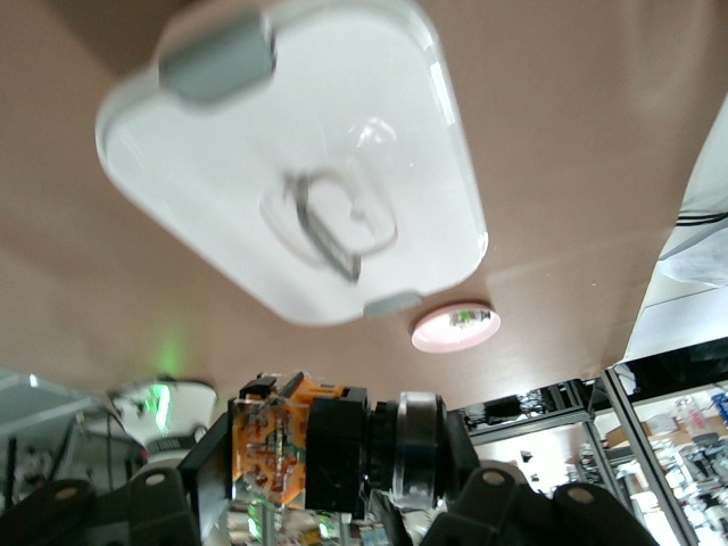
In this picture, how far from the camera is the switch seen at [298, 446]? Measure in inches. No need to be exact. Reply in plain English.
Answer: The camera is separated from the switch seen at [298, 446] by 5 in.
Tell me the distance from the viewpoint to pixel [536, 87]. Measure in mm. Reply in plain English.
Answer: Pixel [536, 87] sits 461 mm from the camera.
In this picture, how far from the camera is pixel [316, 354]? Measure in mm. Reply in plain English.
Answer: Pixel [316, 354] appears at a camera distance of 931 mm.
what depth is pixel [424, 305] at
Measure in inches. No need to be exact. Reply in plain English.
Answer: Pixel [424, 305] has a depth from the camera of 33 in.
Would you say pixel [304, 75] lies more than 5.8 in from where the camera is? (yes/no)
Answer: Yes
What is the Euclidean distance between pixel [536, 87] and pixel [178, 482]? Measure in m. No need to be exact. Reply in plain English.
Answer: From pixel [536, 87] to pixel [178, 482] it is 0.49 m.
